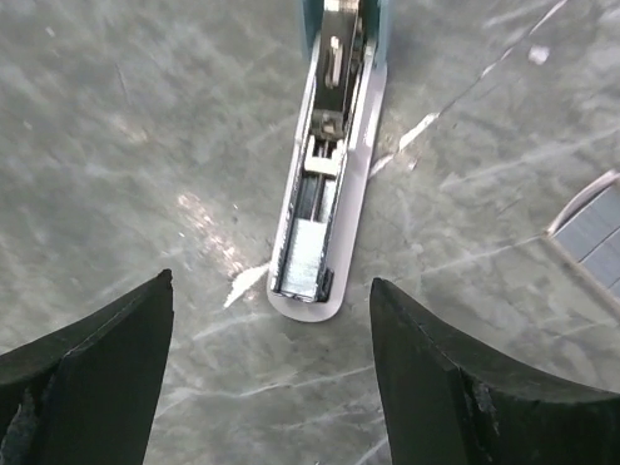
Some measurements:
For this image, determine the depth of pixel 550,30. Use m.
It's 0.184 m away.
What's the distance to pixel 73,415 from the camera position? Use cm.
8.1 cm or so.
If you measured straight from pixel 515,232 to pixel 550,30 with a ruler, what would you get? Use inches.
My estimate is 3.0 in.
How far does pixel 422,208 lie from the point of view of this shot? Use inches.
Looks like 7.4 in.
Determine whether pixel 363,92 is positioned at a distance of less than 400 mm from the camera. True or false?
True.
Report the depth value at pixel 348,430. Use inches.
Depth: 7.5 in.
